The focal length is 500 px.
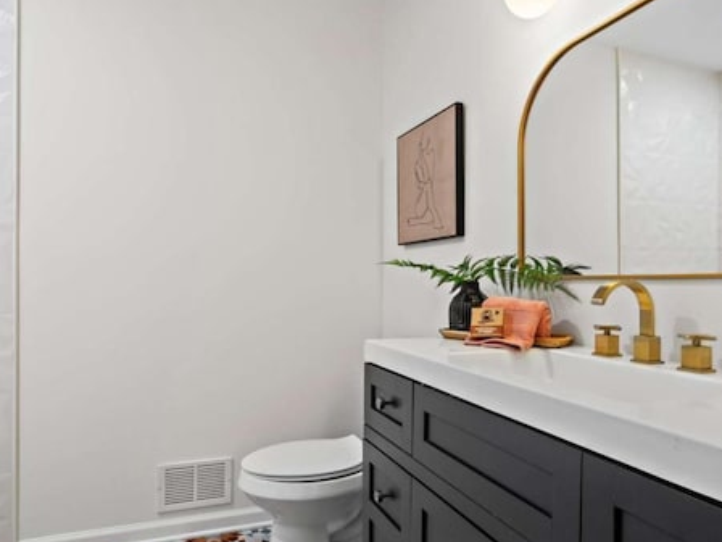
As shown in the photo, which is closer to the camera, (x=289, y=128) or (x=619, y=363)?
(x=619, y=363)

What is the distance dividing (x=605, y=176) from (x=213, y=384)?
66.7 inches

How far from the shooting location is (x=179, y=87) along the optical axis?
7.01ft

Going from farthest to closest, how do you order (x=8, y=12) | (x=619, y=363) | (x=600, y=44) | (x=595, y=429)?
(x=8, y=12), (x=600, y=44), (x=619, y=363), (x=595, y=429)

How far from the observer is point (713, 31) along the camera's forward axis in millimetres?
1045

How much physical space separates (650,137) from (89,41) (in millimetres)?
2027

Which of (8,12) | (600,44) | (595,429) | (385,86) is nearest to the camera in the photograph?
(595,429)

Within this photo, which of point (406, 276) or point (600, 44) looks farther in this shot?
point (406, 276)

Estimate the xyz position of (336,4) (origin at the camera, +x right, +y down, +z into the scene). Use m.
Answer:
(-0.12, -1.25, 2.39)

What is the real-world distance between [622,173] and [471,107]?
0.71 meters

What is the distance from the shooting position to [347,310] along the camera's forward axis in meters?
2.39

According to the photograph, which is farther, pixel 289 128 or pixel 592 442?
pixel 289 128

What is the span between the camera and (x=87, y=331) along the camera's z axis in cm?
199

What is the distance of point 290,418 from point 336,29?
5.97 feet

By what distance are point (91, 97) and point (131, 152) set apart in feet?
0.82

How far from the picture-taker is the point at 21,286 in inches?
75.0

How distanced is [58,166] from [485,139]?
1.62 meters

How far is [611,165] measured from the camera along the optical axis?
1.27m

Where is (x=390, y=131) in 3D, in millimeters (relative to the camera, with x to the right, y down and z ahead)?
(142, -661, 2404)

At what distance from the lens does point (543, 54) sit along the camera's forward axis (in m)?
1.48

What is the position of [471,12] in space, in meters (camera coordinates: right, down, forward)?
(0.39, -0.92, 1.81)

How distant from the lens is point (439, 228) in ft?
6.43

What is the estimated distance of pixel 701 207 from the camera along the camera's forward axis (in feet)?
3.46
